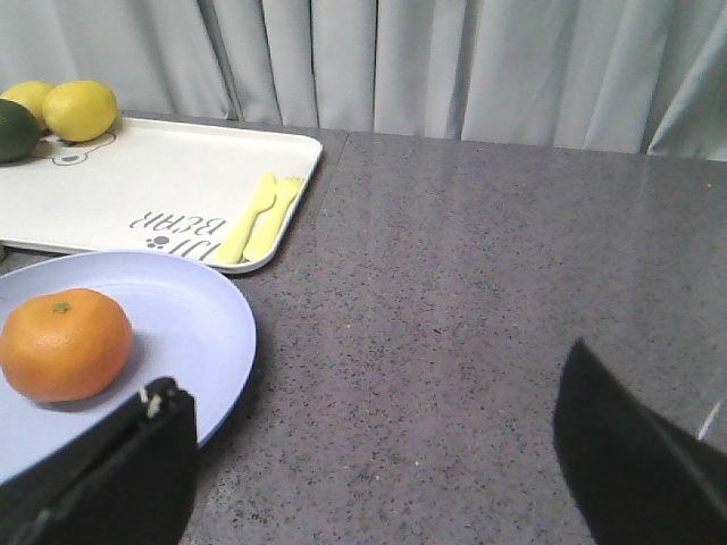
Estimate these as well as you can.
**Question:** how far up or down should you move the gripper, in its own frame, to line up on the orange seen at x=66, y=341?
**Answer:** 88 millimetres down

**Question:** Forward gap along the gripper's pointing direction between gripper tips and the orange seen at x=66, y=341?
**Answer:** 190 millimetres

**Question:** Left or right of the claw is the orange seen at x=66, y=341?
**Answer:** left

